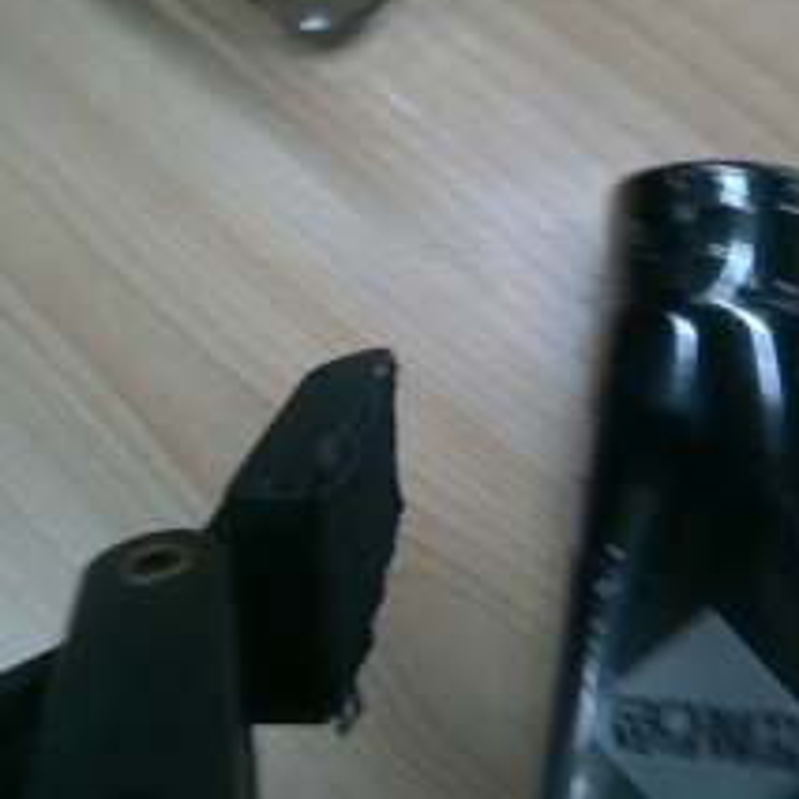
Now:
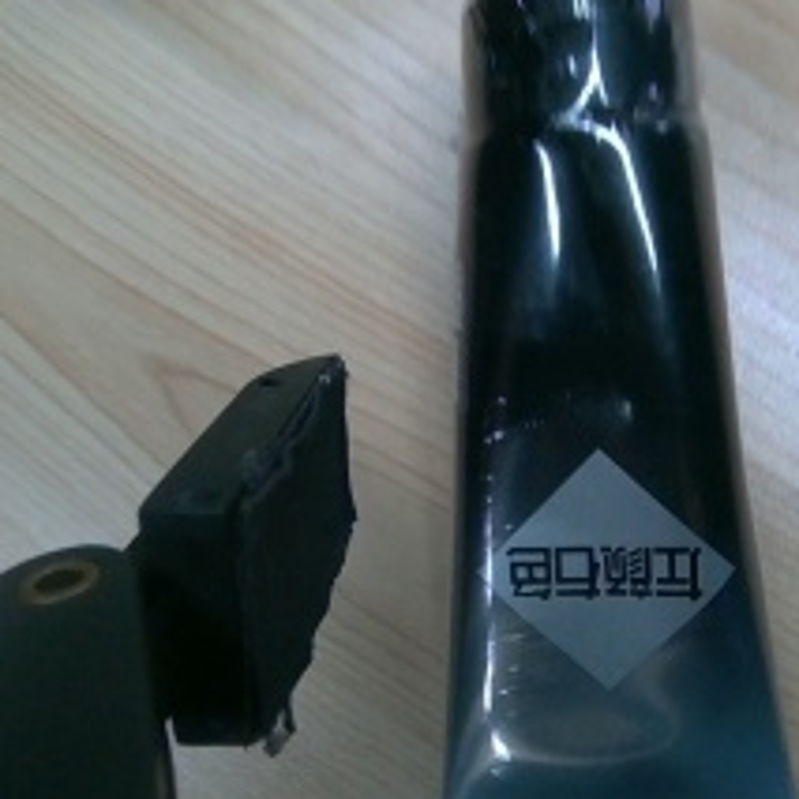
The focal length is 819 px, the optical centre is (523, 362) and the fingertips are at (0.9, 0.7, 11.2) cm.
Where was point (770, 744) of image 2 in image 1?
out of view
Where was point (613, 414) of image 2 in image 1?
[725, 570]
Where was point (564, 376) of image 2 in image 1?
[680, 531]
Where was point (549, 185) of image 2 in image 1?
[681, 352]
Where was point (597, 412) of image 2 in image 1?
[710, 567]
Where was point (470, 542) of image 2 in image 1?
[571, 678]
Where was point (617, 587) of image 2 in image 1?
[717, 749]
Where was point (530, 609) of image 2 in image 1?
[628, 761]
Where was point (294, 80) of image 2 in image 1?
[433, 219]
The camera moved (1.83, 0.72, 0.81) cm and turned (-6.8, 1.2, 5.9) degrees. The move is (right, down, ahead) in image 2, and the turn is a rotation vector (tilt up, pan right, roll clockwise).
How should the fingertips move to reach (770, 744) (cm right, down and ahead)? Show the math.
In image 1: out of view, so can't triangulate
Estimated depth ≈ 11.8 cm
Right of the camera = (x - centre x) · depth / focal length = (770 - 523) · 11.8 / 819 = 3.6 cm
Down from the camera = (y - centre y) · depth / focal length = (744 - 362) · 11.8 / 819 = 5.5 cm
Offset = (right, down, depth) - fingertips = (3.6, 5.5, 11.8) - (0.9, 0.7, 11.2) = (2.7, 4.8, 0.6) cm
Between the fingers? no
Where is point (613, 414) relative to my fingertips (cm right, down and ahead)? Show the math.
In image 1: (725, 570)
Lens distortion: small
Corrected for the turn = (725, 570) rotated by (6.8, -1.2, -5.9) degrees = (718, 448)
Parallax in x = 718 - 613 = 105 px
Pixels from centre = 718 - 523 = 195 px
Depth = (focal length · move right - pixels from centre · move ahead) / parallax = (819 · 1.83 - 195 · 0.81) / 105 = (1498.77 - 157.95) / 105 = 1340.82 / 105 = 12.8 cm
Right of the camera = (x - centre x) · depth / focal length = (613 - 523) · 12.8 / 819 = 1.4 cm
Down from the camera = (y - centre y) · depth / focal length = (414 - 362) · 12.8 / 819 = 0.8 cm
Offset = (right, down, depth) - fingertips = (1.4, 0.8, 12.8) - (0.9, 0.7, 11.2) = (0.5, 0.1, 1.6) cm
Between the fingers? maybe
